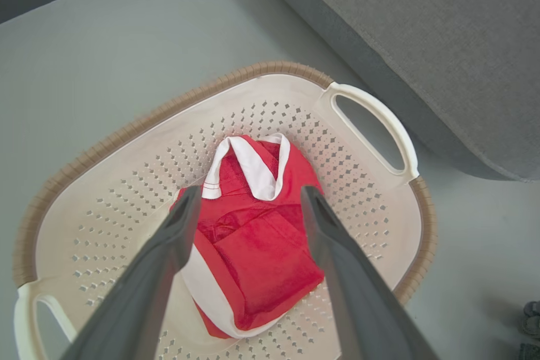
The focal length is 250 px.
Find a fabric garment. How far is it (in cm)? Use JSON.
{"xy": [250, 271], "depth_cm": 27.9}
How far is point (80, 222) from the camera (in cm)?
20.8
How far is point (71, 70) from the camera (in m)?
0.348
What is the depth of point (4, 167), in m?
0.302
